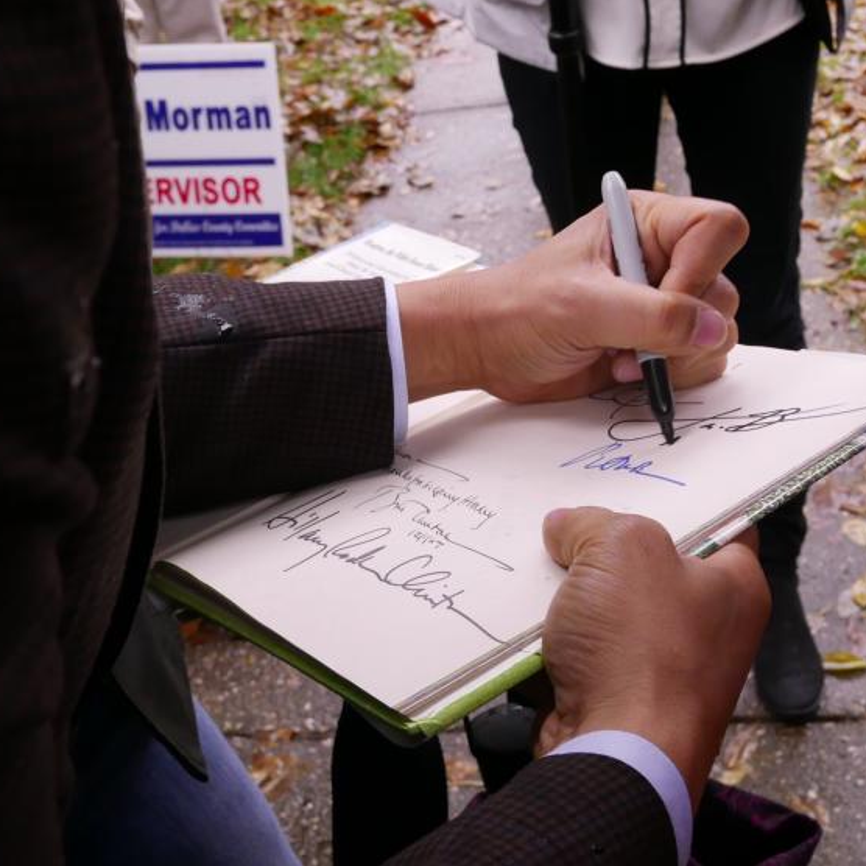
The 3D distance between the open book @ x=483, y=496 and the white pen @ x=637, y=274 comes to fourteen centimetres.
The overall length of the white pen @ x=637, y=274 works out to thirteen centimetres.
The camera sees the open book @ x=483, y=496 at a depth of eighty-four centimetres.
